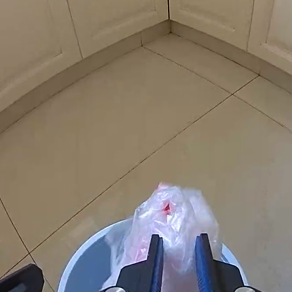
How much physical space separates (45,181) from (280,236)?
636 millimetres

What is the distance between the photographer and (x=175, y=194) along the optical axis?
138 mm

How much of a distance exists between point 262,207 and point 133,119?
461 mm

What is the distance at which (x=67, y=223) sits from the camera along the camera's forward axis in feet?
2.123

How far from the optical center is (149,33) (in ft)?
3.642

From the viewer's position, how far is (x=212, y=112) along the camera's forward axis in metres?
0.828

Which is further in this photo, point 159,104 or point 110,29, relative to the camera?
point 110,29

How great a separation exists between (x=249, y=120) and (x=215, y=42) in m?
0.405

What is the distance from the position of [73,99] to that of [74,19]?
287mm

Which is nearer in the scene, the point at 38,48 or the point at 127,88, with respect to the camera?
the point at 38,48

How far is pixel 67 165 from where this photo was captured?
760mm

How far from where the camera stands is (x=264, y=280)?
1.626 ft

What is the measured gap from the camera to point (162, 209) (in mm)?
132

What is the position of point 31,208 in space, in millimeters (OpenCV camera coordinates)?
(-318, 163, 686)

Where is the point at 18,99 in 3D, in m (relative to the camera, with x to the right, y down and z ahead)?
(-0.451, -0.172, 0.878)

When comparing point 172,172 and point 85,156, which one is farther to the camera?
point 85,156

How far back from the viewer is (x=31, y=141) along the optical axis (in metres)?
0.843

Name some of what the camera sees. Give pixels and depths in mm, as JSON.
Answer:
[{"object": "plastic bag", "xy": [176, 219], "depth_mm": 122}]
